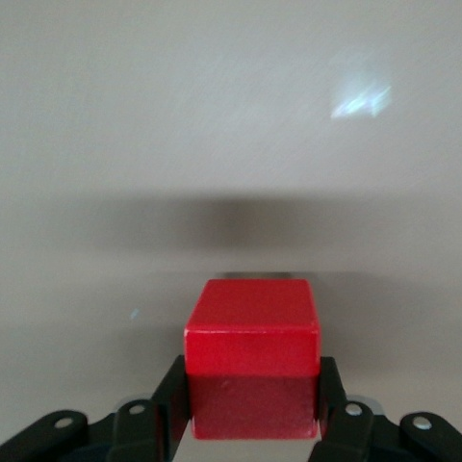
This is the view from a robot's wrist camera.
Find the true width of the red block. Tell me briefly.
Somewhere near 49 millimetres.
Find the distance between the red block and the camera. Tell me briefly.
Estimated at 134 millimetres.
